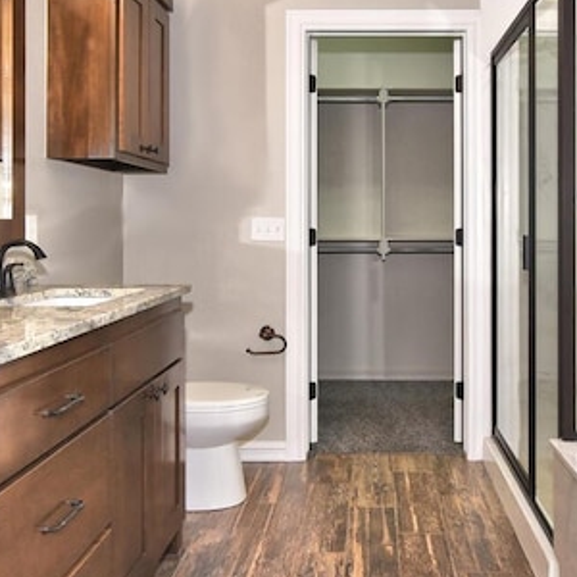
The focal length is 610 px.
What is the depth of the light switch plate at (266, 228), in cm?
292.8
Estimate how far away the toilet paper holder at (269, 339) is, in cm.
290.6
